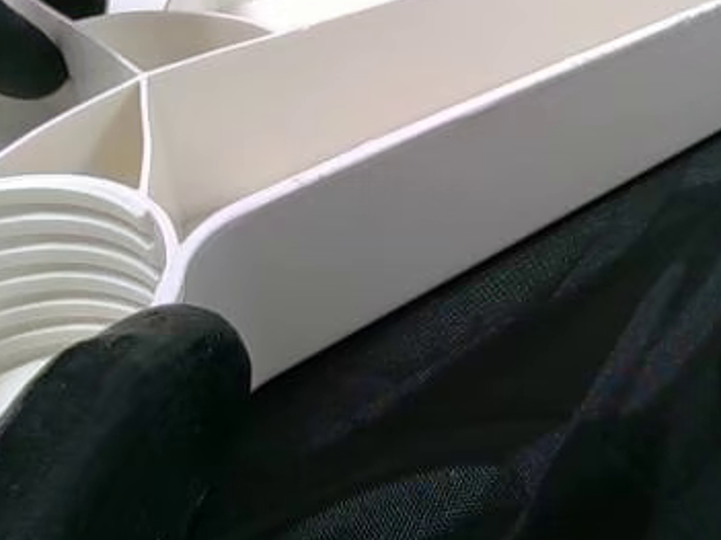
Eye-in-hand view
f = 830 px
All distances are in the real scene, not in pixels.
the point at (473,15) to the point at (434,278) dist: 71 millimeters
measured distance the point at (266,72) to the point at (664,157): 89 millimeters
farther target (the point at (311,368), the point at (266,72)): the point at (266,72)
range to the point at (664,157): 180 millimeters
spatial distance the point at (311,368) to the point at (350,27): 71 millimeters
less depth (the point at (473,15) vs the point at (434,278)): the point at (434,278)
